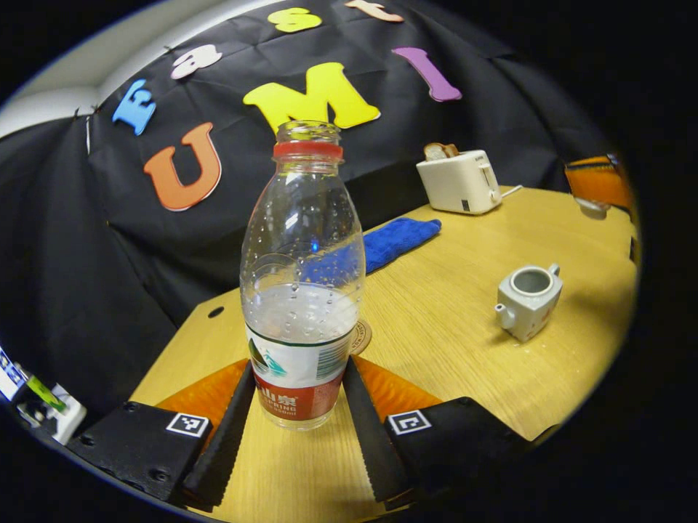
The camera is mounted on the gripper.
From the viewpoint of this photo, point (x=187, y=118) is 446 mm away.
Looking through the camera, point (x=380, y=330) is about 261 mm away.
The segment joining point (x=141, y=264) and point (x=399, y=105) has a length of 983 mm.
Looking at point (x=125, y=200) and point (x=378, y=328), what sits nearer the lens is point (x=378, y=328).
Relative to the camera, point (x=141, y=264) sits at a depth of 497 mm.
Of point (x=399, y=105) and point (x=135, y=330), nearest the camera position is point (x=135, y=330).
